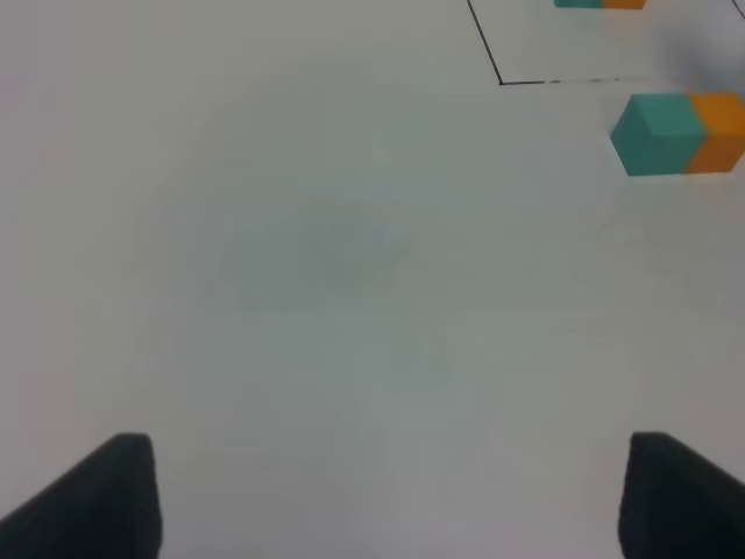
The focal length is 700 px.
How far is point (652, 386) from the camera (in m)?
0.40
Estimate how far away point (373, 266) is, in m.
0.43
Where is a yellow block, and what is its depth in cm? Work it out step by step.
Pixel: (719, 111)
Edges: (714, 93), (714, 171)
Apparent span = 171 - 93 = 78 px
Actual span: about 5.4 cm
Distance from the camera = focal length * actual span / apparent span = 700 * 5.4 / 78 = 48.5 cm
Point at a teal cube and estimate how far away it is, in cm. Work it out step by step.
Pixel: (658, 134)
Edges: (611, 135), (706, 135)
Apparent span = 706 - 611 = 95 px
Actual span: about 6.2 cm
Distance from the camera = focal length * actual span / apparent span = 700 * 6.2 / 95 = 45.7 cm
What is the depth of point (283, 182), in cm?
45.8
